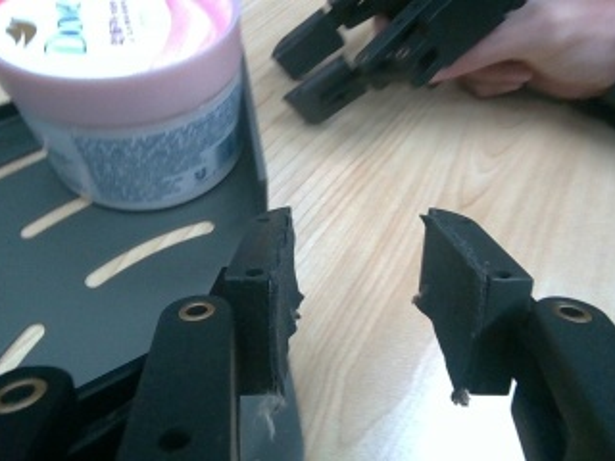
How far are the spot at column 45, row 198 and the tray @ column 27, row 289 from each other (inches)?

Roughly 1.8 inches

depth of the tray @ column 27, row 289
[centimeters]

Roughly 16.8 centimeters

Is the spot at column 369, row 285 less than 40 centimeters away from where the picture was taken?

Yes

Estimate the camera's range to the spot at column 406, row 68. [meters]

Roughly 0.188 meters

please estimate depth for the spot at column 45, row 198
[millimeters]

Roughly 194 millimeters

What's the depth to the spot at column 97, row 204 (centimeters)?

Roughly 19.4 centimeters

